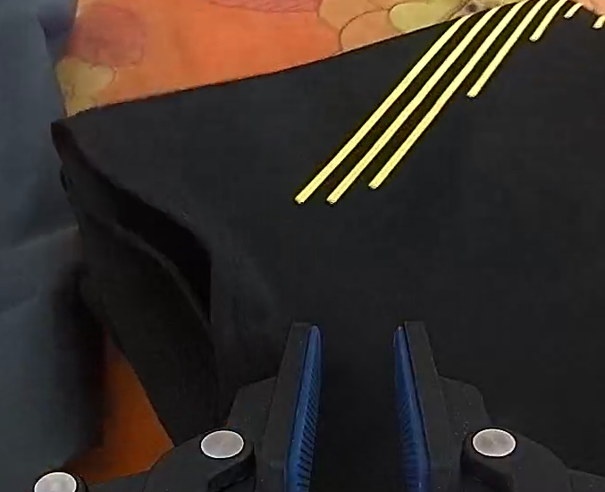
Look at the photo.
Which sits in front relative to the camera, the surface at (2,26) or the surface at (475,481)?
surface at (475,481)
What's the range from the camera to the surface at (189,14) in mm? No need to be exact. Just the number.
267
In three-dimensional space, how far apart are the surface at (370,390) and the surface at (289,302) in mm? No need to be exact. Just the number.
30
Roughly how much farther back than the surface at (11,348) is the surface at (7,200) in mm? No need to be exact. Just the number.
43
